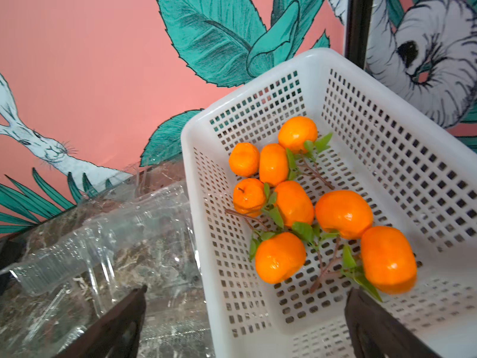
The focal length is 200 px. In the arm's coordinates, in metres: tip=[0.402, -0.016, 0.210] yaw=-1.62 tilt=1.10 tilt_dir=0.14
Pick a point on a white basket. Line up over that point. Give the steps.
White basket: pixel (425, 173)
Where the gripper would land: (299, 319)
Offset right in the picture ≈ 0.155 m
Offset up in the picture ≈ 0.116 m
Picture right, in the arm's axes = (cos(yaw), sin(yaw)) = (cos(-1.62), sin(-1.62)) = (-0.049, -0.999)
Picture up, in the arm's axes = (-sin(yaw), cos(yaw)) = (0.999, -0.049)
Move = offset right × picture right + offset up × picture up = 0.155 × (-0.049, -0.999) + 0.116 × (0.999, -0.049) = (0.108, -0.161) m
Target = tip + move = (0.402, -0.016) + (0.108, -0.161) = (0.510, -0.177) m
Distance to move = √(0.108² + (-0.161)²) = 0.194 m
Already lined up (within 0.02 m)? 0.194 ≥ 0.02, so no
